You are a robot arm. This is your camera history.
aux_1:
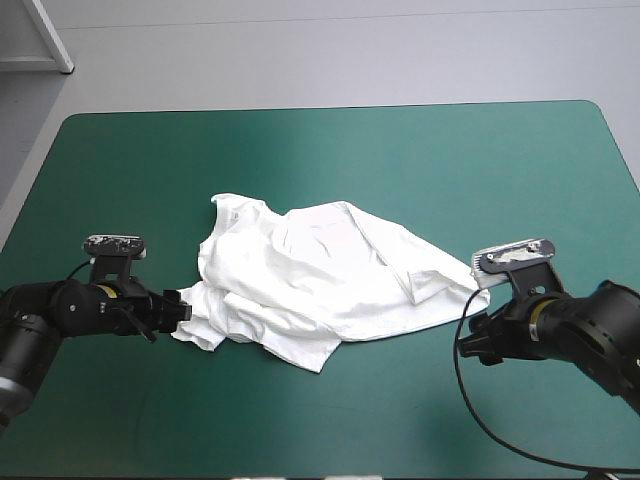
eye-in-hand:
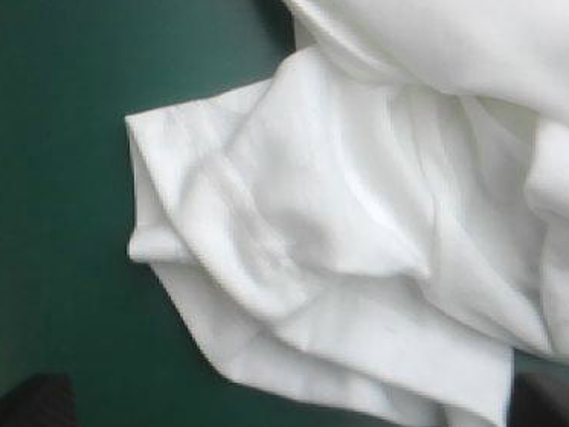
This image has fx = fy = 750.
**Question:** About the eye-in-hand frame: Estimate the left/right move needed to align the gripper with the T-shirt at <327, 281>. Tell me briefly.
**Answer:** Probably 1.1 cm to the right.

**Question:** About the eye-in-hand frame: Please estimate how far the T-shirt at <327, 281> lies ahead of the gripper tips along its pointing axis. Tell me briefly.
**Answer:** 11.6 cm from the fingertips.

